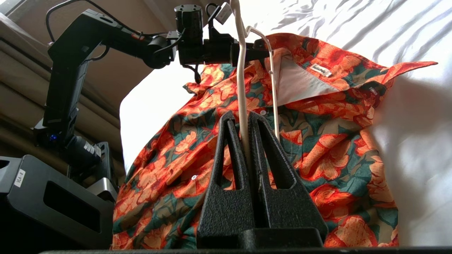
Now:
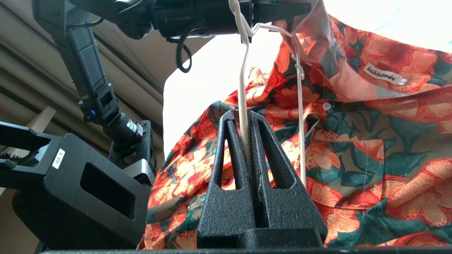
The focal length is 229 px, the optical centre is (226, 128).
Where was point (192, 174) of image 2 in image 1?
[154, 181]
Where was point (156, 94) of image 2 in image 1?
[111, 119]
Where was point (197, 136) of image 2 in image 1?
[157, 148]
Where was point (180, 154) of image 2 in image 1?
[142, 166]
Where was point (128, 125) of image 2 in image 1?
[85, 147]
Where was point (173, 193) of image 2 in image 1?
[138, 201]
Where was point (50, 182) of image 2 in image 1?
[13, 200]
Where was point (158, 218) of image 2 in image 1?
[124, 227]
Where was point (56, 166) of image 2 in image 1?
[18, 185]
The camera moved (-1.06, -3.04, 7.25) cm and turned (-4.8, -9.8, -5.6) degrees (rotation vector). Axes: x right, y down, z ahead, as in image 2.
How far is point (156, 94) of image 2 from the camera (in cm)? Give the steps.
Same point in image 1: (111, 119)
Lens distortion: small
Corrected for the turn = (111, 119) rotated by (4.8, 9.8, 5.6) degrees = (158, 92)
Disparity in x = 158 - 156 = 2 px, too small to triangulate
Depth by eye ≈ 156.3 cm
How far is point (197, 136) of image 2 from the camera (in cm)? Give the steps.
Same point in image 1: (157, 148)
Lens distortion: small
Corrected for the turn = (157, 148) rotated by (4.8, 9.8, 5.6) degrees = (197, 124)
Disparity in y = 124 - 136 = -12 px
Pixels from centre = 124 - 128 = -4 px
Depth = (focal length · move down - pixels from centre · move ahead) / disparity = (229 · (-3.04) - (-4) · 7.25) / (-12) = (-696.16 - (-29)) / (-12) = -667.16 / (-12) = 55.6 cm
